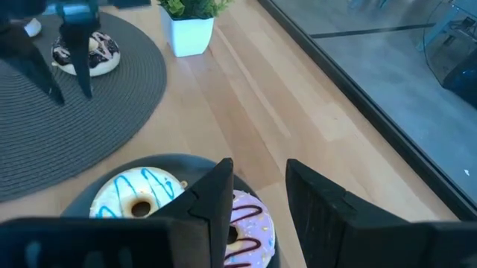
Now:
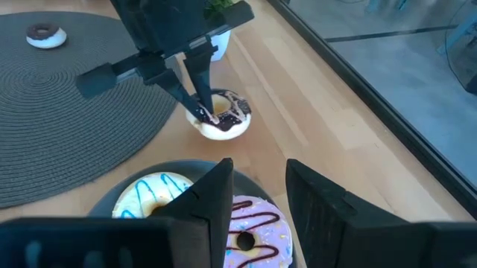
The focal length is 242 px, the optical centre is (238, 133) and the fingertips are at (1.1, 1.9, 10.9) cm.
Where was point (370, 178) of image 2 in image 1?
[351, 168]
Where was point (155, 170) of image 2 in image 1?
[136, 164]
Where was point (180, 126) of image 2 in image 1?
[163, 121]
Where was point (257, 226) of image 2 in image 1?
[239, 219]
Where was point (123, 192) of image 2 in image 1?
[101, 188]
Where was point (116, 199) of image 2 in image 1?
[94, 195]
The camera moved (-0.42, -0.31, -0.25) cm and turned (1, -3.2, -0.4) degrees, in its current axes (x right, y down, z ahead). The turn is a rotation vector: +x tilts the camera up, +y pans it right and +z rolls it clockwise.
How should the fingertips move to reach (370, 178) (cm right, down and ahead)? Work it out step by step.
In image 1: (351, 168)
Lens distortion: small
With the camera's turn undone = (351, 168) rotated by (-1, 3.2, 0.4) degrees = (368, 174)
Parallax in y = 174 − 178 = -4 px, too small to triangulate
Depth ≈ 31.4 cm
Right of the camera ≈ 17.4 cm
Down from the camera ≈ 5.8 cm
From the fingertips = (right, down, depth) − fingertips = (17.4, 5.8, 31.4) − (1.1, 1.9, 10.9) = (16.3, 3.9, 20.5) cm
Is that point where the fingertips would close? no
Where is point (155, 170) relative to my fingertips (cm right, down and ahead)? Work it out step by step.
In image 1: (136, 164)
Lens distortion: small
With the camera's turn undone = (136, 164) rotated by (-1, 3.2, 0.4) degrees = (151, 167)
Parallax in x = 151 − 155 = -4 px, too small to triangulate
Depth ≈ 25.0 cm
Right of the camera = (x − centre x) × depth ÷ focal length = (155 − 238) × 25.0 ÷ 242 = -8.6 cm
Down from the camera = (y − centre y) × depth ÷ focal length = (170 − 133) × 25.0 ÷ 242 = 3.8 cm
From the fingertips = (right, down, depth) − fingertips = (-8.6, 3.8, 25.0) − (1.1, 1.9, 10.9) = (-9.7, 1.9, 14.1) cm
Is that point where the fingertips would close? no
